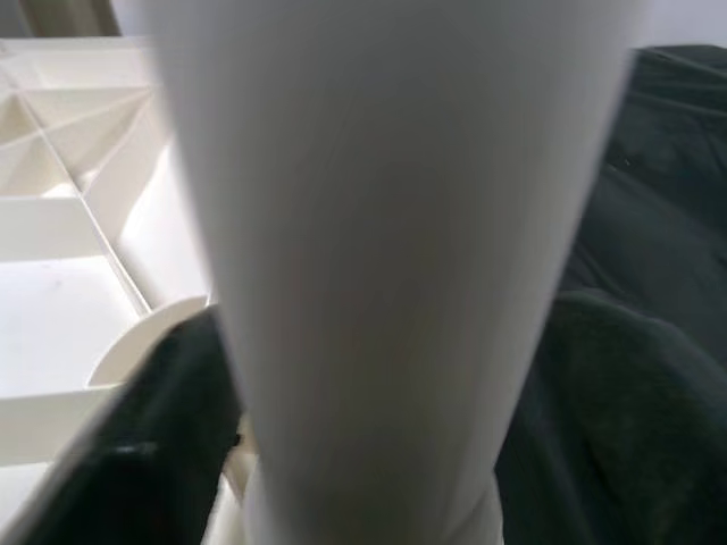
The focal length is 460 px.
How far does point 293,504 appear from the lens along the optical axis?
7.0 cm

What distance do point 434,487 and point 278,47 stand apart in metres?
0.057

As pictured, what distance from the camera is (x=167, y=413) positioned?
6.1 centimetres

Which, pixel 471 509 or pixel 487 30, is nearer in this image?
pixel 487 30

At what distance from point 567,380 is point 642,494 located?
0.018 meters

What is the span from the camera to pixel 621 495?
65 mm

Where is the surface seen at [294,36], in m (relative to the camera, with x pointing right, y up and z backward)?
(-0.006, 0.019, -0.037)

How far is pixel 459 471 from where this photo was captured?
0.063 meters

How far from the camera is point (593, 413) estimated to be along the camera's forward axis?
7.3cm

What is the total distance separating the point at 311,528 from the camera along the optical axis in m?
0.070

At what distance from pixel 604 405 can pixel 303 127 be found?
63 millimetres

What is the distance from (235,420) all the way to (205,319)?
0.016m

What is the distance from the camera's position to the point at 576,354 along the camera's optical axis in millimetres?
72

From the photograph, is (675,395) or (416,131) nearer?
(416,131)

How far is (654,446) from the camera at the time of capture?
0.064 meters

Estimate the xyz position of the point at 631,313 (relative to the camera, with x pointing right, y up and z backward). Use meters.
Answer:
(0.042, -0.007, -0.071)

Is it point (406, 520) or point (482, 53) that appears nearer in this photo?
point (482, 53)

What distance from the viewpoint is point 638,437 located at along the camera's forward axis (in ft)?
0.216

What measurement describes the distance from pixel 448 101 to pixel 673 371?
52 millimetres

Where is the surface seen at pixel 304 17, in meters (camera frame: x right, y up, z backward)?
(-0.005, 0.020, -0.037)
